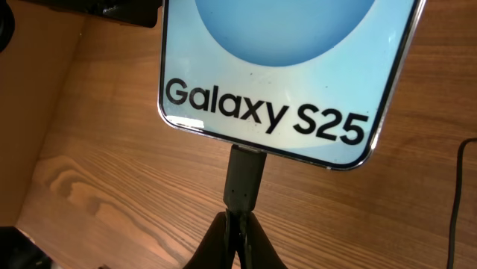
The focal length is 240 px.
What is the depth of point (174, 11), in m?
0.077
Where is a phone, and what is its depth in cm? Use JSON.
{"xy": [280, 67], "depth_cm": 6.9}
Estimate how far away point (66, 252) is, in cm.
56.6
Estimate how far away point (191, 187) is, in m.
0.443
